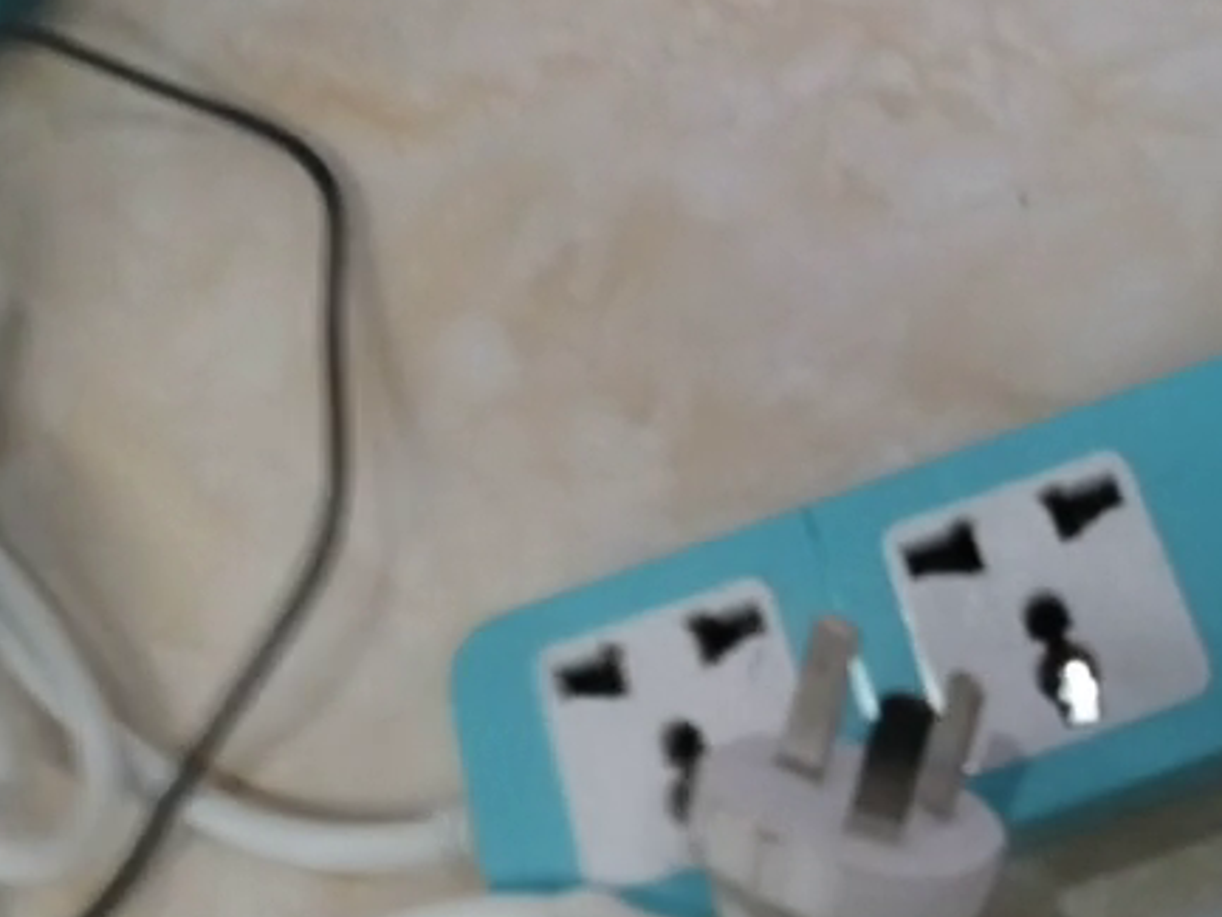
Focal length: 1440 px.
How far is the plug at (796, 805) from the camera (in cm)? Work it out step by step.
Actual size ≈ 3.1 cm
Opposite edges: (692, 805), (986, 805)
Size in pixels = 986 - 692 = 294 px
Depth = focal length × actual size / size in pixels = 1440 × 3.1 / 294 = 15.2 cm
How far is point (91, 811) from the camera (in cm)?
20.9
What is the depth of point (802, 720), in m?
0.152
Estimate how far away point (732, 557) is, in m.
0.191
